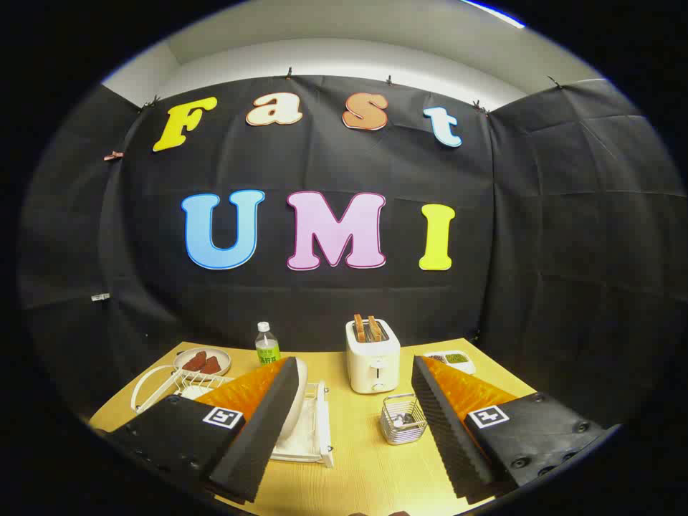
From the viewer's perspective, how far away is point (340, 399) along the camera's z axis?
48.9 centimetres

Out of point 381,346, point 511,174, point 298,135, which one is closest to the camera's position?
point 381,346

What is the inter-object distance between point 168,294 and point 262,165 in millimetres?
645

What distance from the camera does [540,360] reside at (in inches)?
26.33

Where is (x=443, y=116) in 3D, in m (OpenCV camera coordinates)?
(0.452, -0.778, 0.841)

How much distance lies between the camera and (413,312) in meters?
0.88

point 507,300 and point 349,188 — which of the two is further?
point 507,300

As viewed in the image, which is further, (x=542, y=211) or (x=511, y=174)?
(x=511, y=174)

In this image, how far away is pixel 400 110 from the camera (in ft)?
2.64

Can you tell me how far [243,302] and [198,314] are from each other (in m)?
0.20

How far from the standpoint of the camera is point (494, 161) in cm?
93.1

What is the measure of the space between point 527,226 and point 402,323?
0.76 meters

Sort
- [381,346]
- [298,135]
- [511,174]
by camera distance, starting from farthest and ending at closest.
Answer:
[511,174], [298,135], [381,346]

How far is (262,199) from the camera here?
0.74 meters

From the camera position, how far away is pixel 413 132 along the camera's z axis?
82.5cm

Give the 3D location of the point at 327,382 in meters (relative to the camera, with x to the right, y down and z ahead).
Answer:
(-0.052, 0.399, 0.574)

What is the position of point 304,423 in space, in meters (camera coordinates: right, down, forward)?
(-0.090, 0.392, 0.365)

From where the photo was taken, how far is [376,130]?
2.607ft

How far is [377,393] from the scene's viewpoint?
0.51 m

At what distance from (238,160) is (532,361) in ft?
5.08

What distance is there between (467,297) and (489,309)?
7.17 inches

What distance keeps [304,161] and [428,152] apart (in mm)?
506
